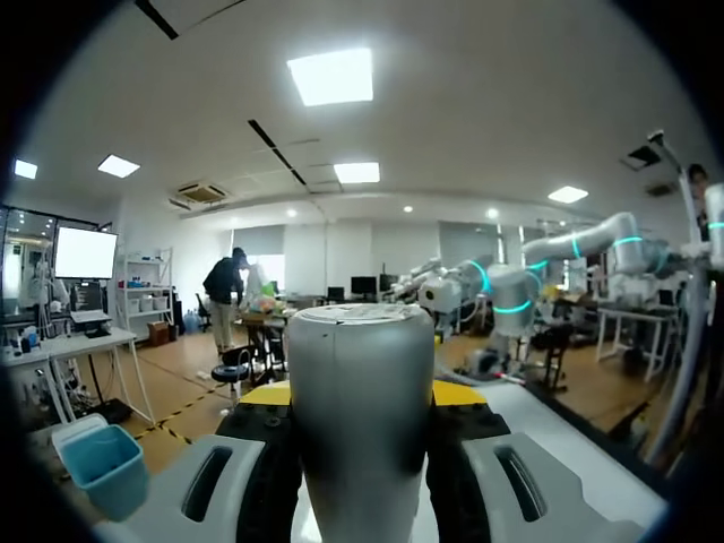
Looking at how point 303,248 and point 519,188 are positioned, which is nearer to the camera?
point 519,188

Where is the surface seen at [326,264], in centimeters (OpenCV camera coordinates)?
(-84.8, -32.2, 488.9)

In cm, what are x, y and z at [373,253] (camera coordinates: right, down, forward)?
(12.8, -52.4, 484.9)

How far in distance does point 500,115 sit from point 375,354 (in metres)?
2.563

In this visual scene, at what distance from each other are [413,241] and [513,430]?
4.606m

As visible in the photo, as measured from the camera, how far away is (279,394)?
3.39 inches

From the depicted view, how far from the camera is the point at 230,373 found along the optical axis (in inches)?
56.68

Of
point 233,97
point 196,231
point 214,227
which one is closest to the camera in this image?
point 233,97

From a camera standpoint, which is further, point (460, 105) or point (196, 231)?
point (196, 231)

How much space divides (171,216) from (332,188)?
343.0cm

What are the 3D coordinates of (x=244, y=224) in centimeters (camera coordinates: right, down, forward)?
(-280.8, -126.6, 488.6)

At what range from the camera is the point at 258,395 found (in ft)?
0.275

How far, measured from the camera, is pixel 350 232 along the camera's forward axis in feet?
16.039

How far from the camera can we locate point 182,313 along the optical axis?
12.667 ft

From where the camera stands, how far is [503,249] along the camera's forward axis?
14.912ft

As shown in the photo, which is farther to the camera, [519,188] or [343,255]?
[343,255]

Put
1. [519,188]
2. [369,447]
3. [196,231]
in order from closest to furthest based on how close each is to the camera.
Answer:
[369,447] < [519,188] < [196,231]

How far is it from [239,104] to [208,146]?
0.838 meters

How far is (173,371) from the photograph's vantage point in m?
2.044

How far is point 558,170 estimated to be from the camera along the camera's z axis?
2318mm

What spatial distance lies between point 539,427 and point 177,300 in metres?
5.403

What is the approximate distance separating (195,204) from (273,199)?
5.419 feet

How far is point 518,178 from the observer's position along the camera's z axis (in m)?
2.862
